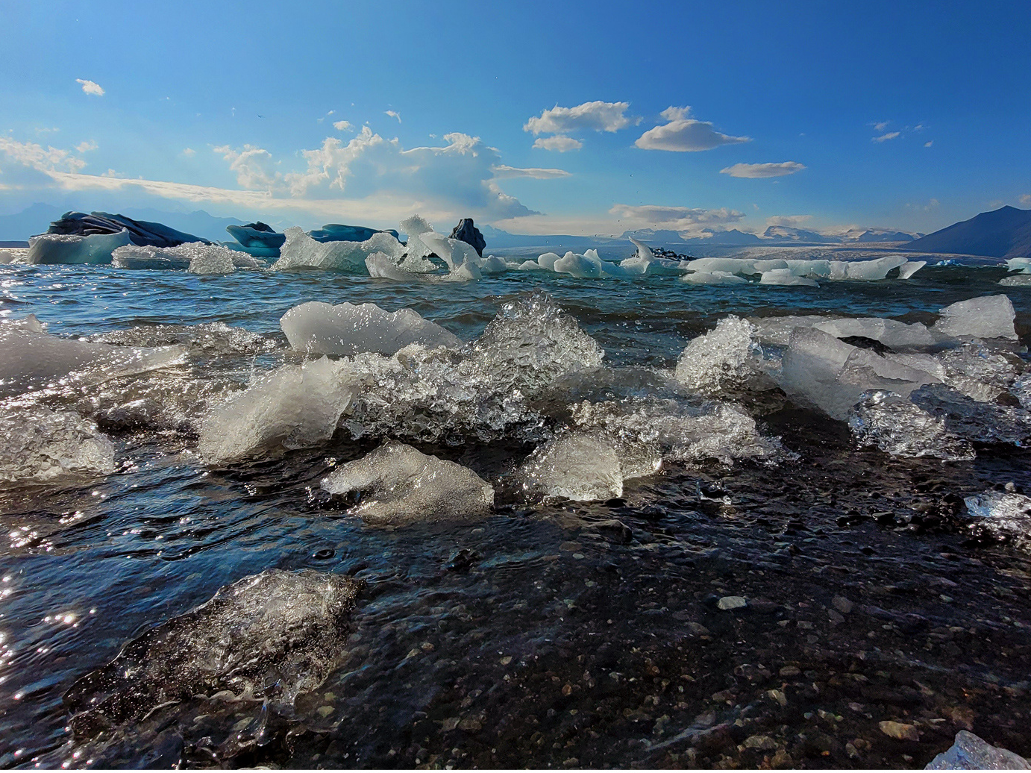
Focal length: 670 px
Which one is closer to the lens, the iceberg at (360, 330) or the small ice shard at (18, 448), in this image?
the small ice shard
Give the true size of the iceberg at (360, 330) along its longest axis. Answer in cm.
82cm
